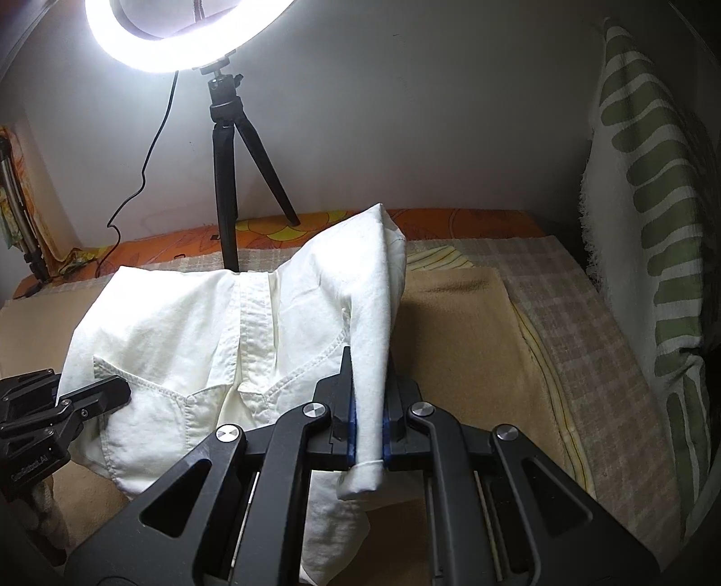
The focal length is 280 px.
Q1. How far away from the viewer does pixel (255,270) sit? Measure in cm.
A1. Roughly 25.8 centimetres.

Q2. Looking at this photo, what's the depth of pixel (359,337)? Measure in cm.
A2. Roughly 10.1 centimetres.

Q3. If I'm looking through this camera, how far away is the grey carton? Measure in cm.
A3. No grey carton visible.

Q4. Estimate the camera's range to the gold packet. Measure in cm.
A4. No gold packet in this image.

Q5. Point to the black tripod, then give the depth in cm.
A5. (225,157), 20.4 centimetres

